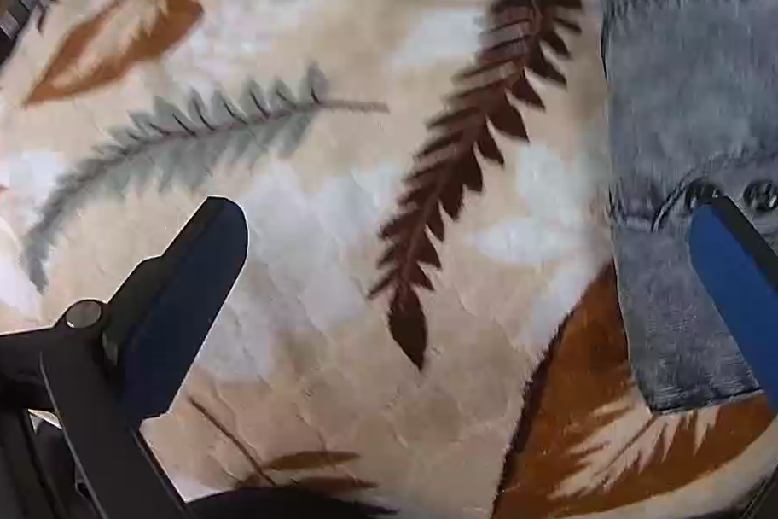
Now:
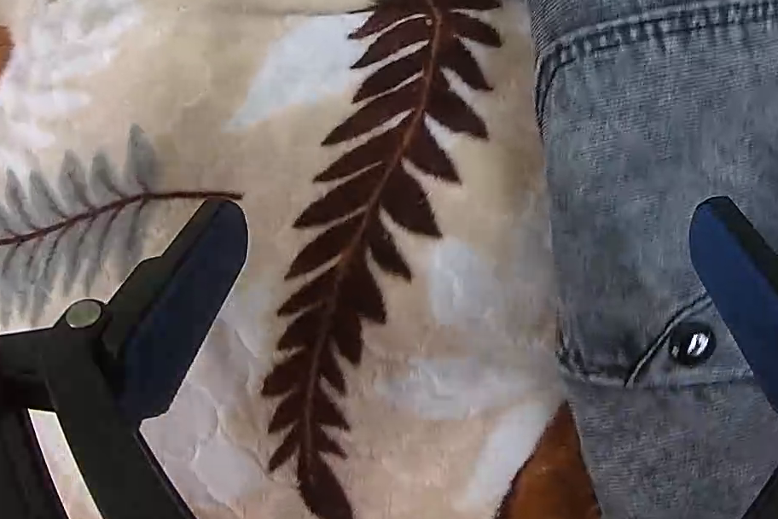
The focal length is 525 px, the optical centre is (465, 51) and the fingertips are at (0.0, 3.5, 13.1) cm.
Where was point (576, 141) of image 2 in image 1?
[621, 58]
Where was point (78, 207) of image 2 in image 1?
[255, 113]
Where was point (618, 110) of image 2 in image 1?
[648, 36]
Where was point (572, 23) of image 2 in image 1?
out of view
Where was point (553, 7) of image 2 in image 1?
out of view
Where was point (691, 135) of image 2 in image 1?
[702, 54]
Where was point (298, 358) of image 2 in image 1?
[411, 212]
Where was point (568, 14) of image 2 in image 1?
out of view
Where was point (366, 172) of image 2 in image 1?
[479, 98]
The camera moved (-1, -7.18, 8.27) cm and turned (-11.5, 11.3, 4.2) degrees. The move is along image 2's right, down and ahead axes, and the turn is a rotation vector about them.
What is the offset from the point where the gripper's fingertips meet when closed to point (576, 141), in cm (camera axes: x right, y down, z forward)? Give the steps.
Match in image 1: (621, 58)
Lens distortion: small
Without the rotation = (621, 58) rotated by (11.5, -11.3, -4.2) degrees = (511, -55)
Parallax in y = -55 - 141 = -196 px
Pixels from centre = -55 - 51 = -106 px
Depth = (focal length * move down - pixels from centre * move ahead) / parallax = (525 * (-7.18) - (-106) * 8.27) / (-196) = (-3769.5 - (-876.62)) / (-196) = -2892.88 / (-196) = 14.8 cm
Right of the camera = (x - centre x) * depth / focal length = (576 - 465) * 14.8 / 525 = 3.1 cm
Down from the camera = (y - centre y) * depth / focal length = (141 - 51) * 14.8 / 525 = 2.5 cm
From the fingertips = (right, down, depth) - fingertips = (3.1, 2.5, 14.8) - (0.0, 3.5, 13.1) = (3.1, -1.0, 1.7) cm
Between the fingers? no
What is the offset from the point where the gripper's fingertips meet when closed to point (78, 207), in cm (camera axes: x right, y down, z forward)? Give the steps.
Match in image 1: (255, 113)
Lens distortion: too large to triangulate
Depth ~ 16.4 cm
Right of the camera ~ -15.8 cm
Down from the camera ~ 6.4 cm
From the fingertips = (right, down, depth) - fingertips = (-15.8, 6.4, 16.4) - (0.0, 3.5, 13.1) = (-15.8, 2.9, 3.3) cm
Between the fingers? no
